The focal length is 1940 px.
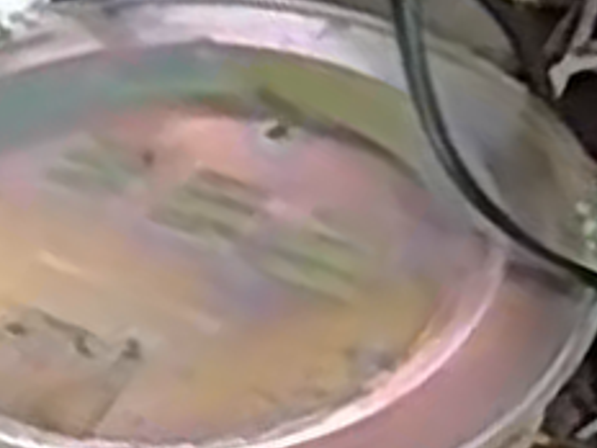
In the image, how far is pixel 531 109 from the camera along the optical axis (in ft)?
1.693

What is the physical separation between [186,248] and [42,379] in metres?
0.059

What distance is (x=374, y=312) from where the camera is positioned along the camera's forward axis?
45.8 centimetres

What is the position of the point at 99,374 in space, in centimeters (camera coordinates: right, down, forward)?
(-4.6, 3.4, 44.1)

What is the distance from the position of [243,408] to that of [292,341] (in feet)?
0.085

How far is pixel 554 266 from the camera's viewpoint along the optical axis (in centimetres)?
46.5

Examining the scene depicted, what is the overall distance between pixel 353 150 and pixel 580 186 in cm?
6.2

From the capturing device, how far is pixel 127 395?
436mm

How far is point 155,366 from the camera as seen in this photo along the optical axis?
17.47 inches

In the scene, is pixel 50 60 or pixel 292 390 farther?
pixel 50 60

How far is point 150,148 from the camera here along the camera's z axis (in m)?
0.510

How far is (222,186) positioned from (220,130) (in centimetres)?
2.3

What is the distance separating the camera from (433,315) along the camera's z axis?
456 mm

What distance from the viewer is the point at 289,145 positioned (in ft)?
1.682

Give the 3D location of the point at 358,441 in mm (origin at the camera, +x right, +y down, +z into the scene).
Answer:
(13, 47, 419)

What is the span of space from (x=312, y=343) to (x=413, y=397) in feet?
0.105

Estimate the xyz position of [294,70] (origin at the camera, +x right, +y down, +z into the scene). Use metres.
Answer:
(-0.001, -0.041, 0.533)

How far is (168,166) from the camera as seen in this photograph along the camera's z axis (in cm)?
50.6

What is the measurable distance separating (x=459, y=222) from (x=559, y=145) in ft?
0.121

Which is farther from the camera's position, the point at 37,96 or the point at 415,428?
the point at 37,96
